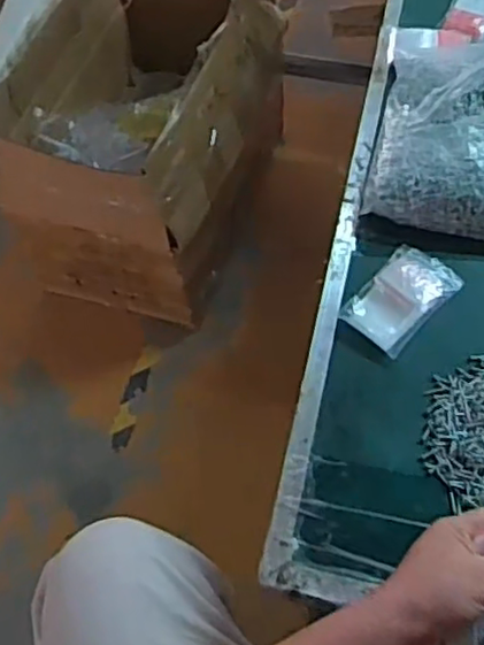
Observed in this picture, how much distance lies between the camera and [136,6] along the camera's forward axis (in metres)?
1.671

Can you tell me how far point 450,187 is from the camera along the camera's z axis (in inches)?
30.12

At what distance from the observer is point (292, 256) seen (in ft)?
5.702

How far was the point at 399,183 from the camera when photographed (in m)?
0.785

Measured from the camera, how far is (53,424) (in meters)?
1.539

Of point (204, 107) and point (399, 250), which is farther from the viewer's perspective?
point (204, 107)

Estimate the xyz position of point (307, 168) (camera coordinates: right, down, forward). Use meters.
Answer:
(0.163, -0.383, 1.825)

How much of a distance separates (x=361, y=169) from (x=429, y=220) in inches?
4.43

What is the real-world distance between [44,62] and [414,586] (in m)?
1.315

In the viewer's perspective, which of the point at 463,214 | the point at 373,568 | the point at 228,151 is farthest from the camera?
the point at 228,151

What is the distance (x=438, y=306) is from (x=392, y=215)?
11.6 cm

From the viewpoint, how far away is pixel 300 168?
1.833 meters

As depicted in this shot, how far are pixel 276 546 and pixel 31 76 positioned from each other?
1.126 metres

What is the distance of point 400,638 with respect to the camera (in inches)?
19.16

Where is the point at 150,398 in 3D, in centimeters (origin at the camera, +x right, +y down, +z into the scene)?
(-18.7, 15.4, 154.9)

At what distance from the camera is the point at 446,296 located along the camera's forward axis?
0.747 meters

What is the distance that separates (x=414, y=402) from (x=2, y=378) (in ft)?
3.545

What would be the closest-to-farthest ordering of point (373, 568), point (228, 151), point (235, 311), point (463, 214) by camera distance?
point (373, 568) < point (463, 214) < point (228, 151) < point (235, 311)

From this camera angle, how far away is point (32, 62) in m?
1.444

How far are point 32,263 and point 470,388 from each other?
112.9cm

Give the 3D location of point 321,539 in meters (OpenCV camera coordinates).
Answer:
(0.069, 0.186, 0.651)

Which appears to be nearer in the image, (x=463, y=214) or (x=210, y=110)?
(x=463, y=214)

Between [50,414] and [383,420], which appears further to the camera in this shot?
[50,414]
